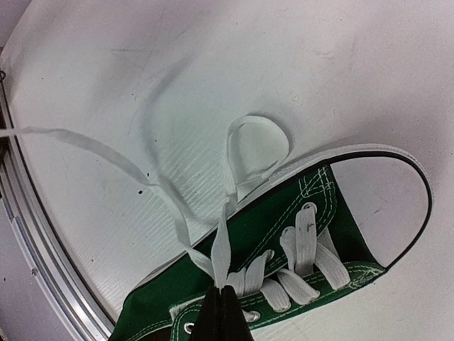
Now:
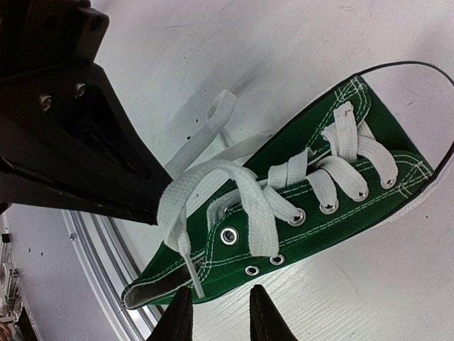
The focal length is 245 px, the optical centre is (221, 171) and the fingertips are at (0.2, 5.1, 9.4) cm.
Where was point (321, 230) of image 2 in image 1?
[274, 319]
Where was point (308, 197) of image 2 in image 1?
[262, 304]
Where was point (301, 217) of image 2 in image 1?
[255, 317]
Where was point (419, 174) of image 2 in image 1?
[370, 274]
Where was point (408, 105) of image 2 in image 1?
[374, 213]
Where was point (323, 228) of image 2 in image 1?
[276, 318]
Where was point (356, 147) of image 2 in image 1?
[313, 260]
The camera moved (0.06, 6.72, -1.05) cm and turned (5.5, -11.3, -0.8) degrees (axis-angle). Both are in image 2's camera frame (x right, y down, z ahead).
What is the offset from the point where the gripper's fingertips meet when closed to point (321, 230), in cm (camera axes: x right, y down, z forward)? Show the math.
In image 1: (274, 319)
Lens distortion: too large to triangulate
Depth ~ 11.5 cm
Right of the camera ~ 5.1 cm
Down from the camera ~ 3.0 cm
From the fingertips = (right, down, depth) - fingertips = (5.1, 3.0, 11.5) - (0.2, 5.1, 9.4) = (4.9, -2.1, 2.1) cm
Between the fingers? no
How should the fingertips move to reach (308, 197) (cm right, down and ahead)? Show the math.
In image 1: (262, 304)
Lens distortion: too large to triangulate
Depth ~ 10.9 cm
Right of the camera = (x - centre x) * depth / focal length = (308 - 221) * 10.9 / 245 = 3.9 cm
Down from the camera = (y - centre y) * depth / focal length = (197 - 171) * 10.9 / 245 = 1.2 cm
From the fingertips = (right, down, depth) - fingertips = (3.9, 1.2, 10.9) - (0.2, 5.1, 9.4) = (3.7, -3.9, 1.5) cm
Between the fingers? no
